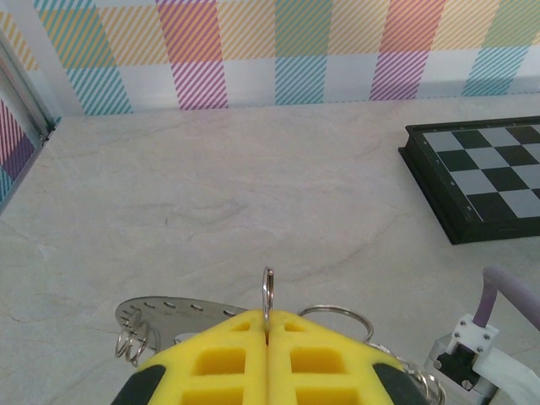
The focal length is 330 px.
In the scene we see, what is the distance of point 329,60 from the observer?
1.826 feet

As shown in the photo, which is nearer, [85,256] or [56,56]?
[85,256]

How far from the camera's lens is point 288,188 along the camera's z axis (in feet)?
1.49

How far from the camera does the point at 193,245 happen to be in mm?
394

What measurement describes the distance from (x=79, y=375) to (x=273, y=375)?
0.32 metres

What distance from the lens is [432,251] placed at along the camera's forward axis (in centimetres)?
37.9

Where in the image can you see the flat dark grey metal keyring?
(170, 310)

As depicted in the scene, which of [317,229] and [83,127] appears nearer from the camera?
[317,229]

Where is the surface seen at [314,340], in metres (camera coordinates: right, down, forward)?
(0.011, 0.030, 0.073)

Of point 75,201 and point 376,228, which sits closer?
point 376,228

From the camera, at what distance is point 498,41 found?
55.2 centimetres

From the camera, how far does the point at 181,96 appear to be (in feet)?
1.92

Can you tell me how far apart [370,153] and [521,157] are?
189mm

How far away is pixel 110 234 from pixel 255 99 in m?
0.34

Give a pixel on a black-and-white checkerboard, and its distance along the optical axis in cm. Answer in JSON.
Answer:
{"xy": [481, 180], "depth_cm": 39.7}

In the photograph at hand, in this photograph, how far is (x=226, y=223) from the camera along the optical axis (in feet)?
1.36

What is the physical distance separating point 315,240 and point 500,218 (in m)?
0.20

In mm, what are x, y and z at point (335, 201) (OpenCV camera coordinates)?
(92, -3, 435)

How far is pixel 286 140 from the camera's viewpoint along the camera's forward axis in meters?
0.52
